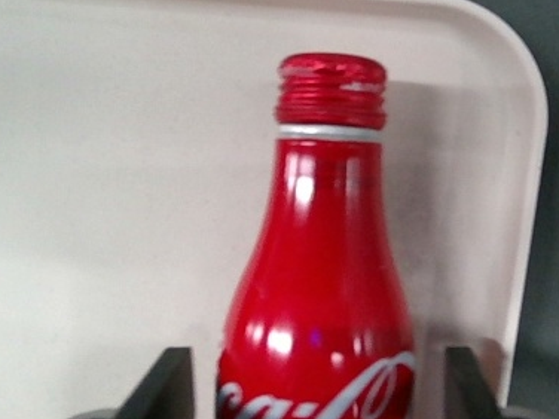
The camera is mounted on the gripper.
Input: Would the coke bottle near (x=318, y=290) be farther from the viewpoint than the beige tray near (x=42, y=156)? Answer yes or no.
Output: no
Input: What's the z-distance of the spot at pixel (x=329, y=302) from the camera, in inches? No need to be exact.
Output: approx. 5 inches
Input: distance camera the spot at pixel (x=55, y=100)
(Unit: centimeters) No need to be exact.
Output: approx. 21 centimeters
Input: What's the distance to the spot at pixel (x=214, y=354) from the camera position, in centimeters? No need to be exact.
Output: approx. 20 centimeters
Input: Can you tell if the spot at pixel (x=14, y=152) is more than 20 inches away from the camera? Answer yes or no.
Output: no
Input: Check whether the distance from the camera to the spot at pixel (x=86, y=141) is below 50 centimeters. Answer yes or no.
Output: yes
